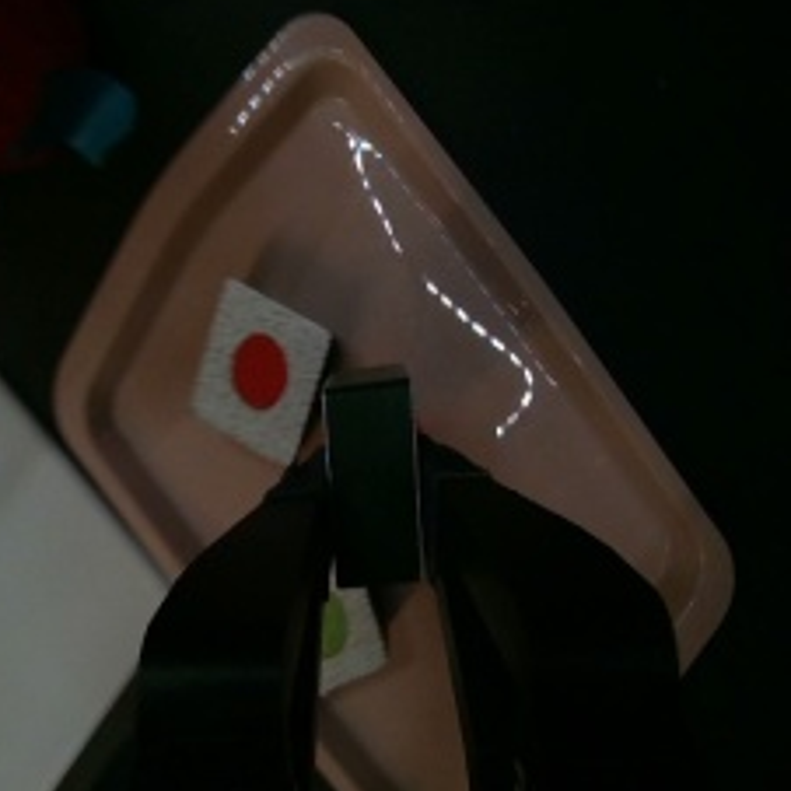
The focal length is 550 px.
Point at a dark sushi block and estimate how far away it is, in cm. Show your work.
Pixel: (372, 516)
Edge pixels: (332, 482), (419, 475)
Size in the image = √((419 − 332)² + (482 − 475)²) = 87 px
Physical size ≈ 1.8 cm
Depth = focal length × physical size / size in the image = 550 × 1.8 / 87 = 11.4 cm
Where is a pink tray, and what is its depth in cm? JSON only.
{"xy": [561, 383], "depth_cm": 19.1}
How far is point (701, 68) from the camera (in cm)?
18.0
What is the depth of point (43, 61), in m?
0.162
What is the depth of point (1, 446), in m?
0.207
